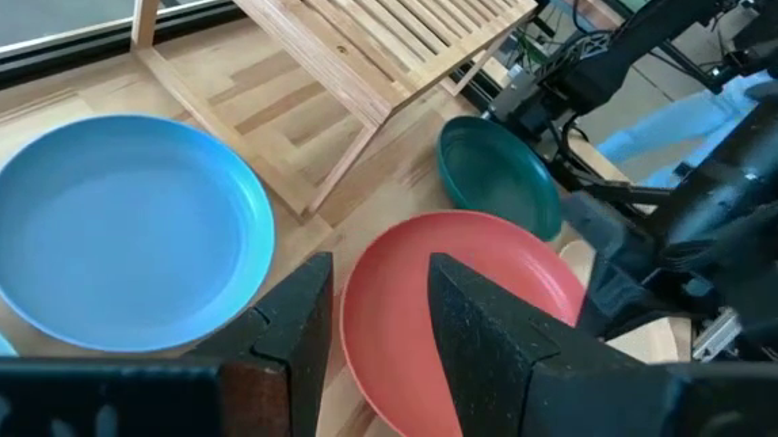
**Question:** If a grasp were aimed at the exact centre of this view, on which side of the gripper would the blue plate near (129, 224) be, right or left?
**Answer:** Left

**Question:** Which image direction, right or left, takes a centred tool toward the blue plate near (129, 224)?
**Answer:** Left

